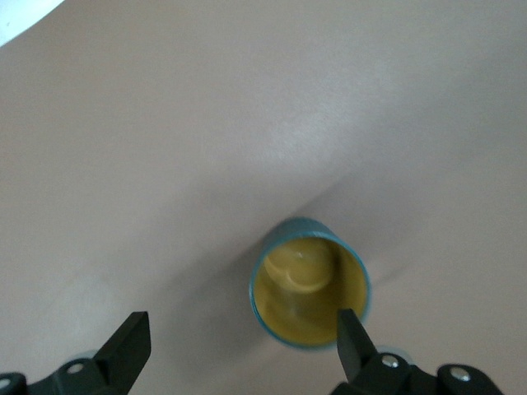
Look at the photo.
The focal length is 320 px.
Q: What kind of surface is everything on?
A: A plain, smooth, light greyish-beige surface
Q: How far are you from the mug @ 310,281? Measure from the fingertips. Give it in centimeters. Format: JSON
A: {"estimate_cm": 15.7}
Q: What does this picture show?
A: It shows a blue cup with a yellow interior on a pale surface, seen from above between the black fingers of a gripper.
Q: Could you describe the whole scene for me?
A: A round cup, blue on the outside and yellow on the inside, is on a plain, pale surface with soft shadows around it. Two black gripper fingers with visible screws reach in from the bottom edge, one of them overlapping the cup's rim. A bright white curved shape shows in the top left corner.
